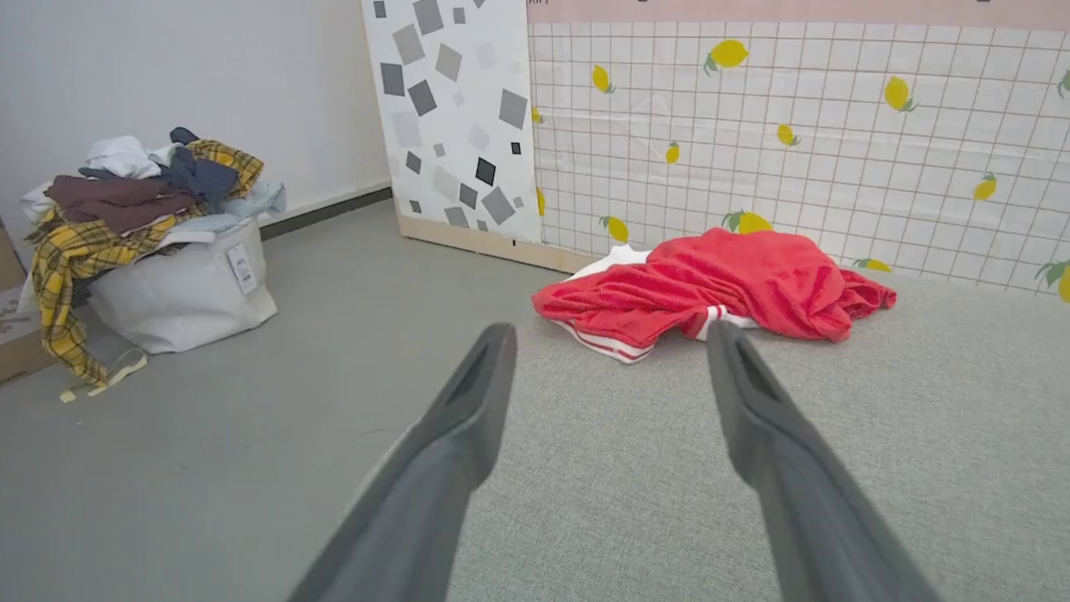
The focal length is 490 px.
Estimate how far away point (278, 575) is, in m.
0.614
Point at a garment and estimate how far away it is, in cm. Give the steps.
Position in the image: (760, 277)
Edges: (536, 309), (863, 276)
Span in pixels = sqrt((863 - 536)^2 + (309 - 276)^2) = 329 px
Physical span ≈ 28.8 cm
Depth = focal length * physical span / span in pixels = 490 * 28.8 / 329 = 42.9 cm
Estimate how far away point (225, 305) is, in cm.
106.7
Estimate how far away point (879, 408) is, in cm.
31.7
